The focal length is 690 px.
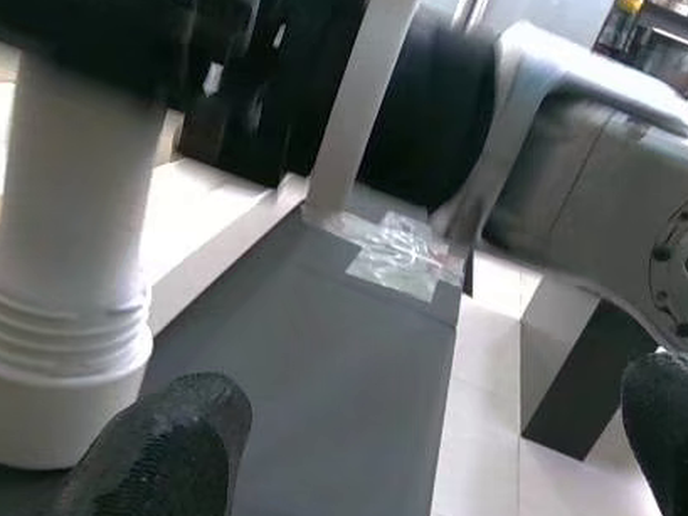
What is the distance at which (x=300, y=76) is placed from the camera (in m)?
0.15

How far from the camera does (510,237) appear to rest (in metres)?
0.17

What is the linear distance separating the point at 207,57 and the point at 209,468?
0.09 metres

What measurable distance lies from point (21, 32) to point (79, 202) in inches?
2.22

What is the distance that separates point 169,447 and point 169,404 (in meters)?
0.01

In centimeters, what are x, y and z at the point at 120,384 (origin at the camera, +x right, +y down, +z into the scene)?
(-7.2, 4.1, 22.6)

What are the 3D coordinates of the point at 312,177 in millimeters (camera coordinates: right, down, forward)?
(-7, -18, 156)

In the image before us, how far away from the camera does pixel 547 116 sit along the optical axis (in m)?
0.16

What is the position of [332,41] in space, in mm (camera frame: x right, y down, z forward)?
(-2, -44, 145)

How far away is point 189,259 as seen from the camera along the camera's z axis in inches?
12.91

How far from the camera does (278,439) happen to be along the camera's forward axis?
0.901ft

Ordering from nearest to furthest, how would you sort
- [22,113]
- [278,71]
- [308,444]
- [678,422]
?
[678,422]
[278,71]
[22,113]
[308,444]

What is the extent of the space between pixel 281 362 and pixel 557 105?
20.7cm

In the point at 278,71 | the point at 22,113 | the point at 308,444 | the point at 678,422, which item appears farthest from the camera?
the point at 308,444

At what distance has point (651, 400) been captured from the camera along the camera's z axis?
8.9cm

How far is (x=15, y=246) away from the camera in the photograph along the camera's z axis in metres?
0.20

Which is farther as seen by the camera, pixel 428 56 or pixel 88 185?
pixel 88 185

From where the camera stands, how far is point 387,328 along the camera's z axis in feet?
1.30

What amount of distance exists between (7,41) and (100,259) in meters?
0.07

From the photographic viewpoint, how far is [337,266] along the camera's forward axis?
0.46 meters

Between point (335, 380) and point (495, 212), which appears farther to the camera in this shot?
point (335, 380)

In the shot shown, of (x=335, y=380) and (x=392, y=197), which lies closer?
(x=392, y=197)

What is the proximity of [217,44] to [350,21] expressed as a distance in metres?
0.03
